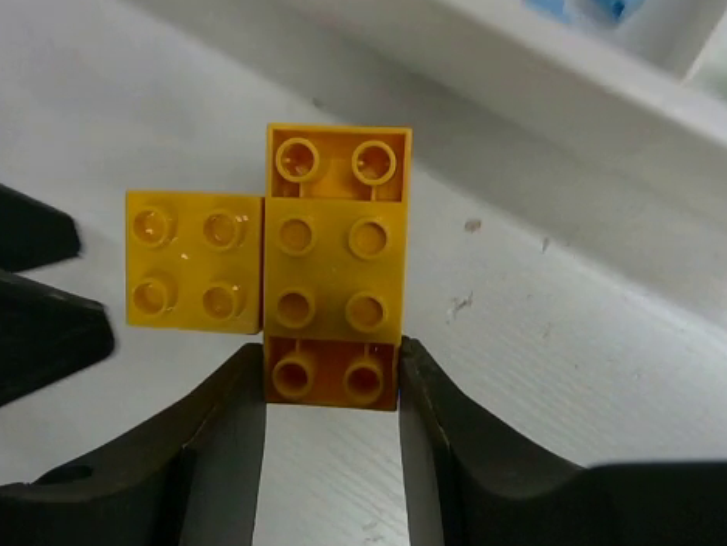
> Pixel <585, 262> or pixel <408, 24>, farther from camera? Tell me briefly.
The more distant is pixel <585, 262>.
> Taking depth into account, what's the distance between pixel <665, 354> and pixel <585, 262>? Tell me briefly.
Around 39 mm, point to point.
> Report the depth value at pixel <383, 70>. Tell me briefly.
The camera is 215 mm from pixel <383, 70>.
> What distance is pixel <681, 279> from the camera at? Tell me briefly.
The camera is 197 mm from pixel <681, 279>.
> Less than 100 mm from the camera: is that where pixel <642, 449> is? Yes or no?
No.
